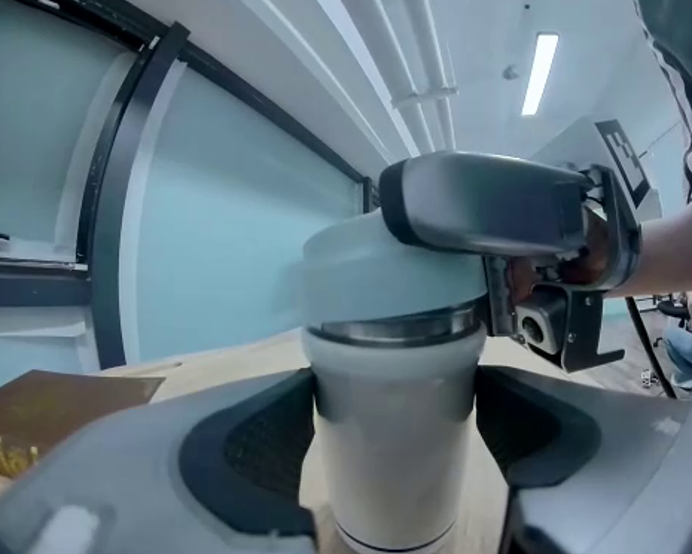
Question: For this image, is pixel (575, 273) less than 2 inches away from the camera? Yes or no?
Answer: no

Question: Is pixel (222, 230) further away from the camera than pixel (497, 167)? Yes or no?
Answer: yes

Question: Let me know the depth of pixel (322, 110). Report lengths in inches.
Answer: 42.5 inches

